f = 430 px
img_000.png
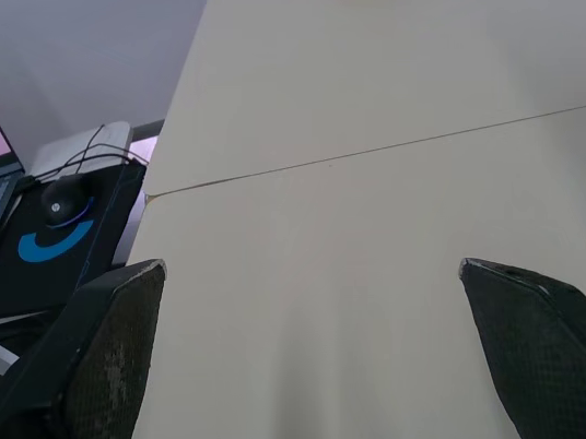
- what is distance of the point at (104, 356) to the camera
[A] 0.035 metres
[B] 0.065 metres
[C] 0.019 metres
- B
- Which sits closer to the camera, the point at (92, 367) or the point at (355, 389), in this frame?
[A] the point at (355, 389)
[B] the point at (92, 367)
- B
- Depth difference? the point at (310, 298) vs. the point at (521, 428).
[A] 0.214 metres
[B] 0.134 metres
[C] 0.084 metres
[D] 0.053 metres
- B
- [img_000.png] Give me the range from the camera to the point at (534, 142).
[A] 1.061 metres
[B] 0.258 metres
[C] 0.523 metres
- B
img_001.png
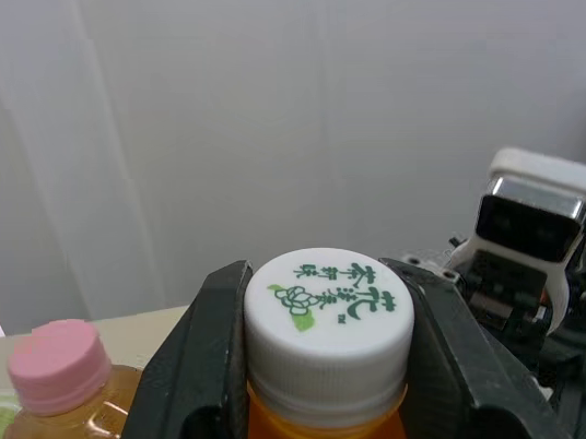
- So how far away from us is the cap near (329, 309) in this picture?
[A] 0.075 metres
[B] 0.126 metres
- A
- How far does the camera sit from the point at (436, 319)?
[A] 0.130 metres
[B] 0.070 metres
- B
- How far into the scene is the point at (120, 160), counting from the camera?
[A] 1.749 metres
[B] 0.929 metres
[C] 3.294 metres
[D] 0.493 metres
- B
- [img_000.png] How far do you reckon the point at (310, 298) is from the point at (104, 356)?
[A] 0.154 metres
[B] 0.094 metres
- A
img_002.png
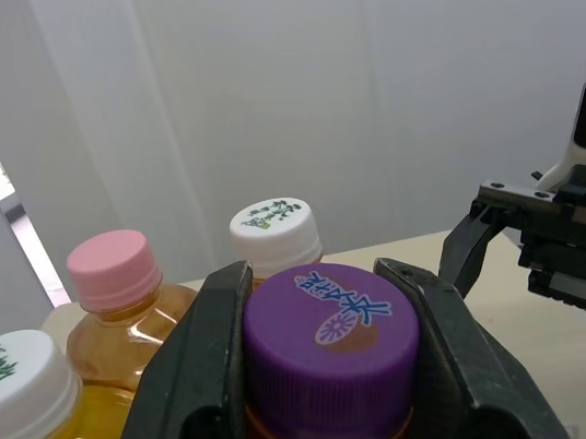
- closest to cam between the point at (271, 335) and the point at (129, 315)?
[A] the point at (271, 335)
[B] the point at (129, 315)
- A
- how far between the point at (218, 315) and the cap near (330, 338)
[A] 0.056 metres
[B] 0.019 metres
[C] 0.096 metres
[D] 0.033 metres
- B
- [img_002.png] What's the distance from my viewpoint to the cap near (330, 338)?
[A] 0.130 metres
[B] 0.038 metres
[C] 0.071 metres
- C
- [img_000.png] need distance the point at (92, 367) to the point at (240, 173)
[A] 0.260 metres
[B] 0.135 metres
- A
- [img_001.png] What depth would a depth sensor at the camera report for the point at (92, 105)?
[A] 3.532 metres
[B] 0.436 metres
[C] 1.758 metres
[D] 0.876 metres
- D
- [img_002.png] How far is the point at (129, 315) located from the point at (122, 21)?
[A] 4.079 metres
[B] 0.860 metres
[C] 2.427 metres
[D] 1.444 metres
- B
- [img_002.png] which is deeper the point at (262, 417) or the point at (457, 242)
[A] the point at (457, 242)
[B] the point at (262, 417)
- A
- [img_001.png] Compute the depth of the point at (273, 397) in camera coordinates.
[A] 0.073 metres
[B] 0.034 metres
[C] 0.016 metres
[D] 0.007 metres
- A
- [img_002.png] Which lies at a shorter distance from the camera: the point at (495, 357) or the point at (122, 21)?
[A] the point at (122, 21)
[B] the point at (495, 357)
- B
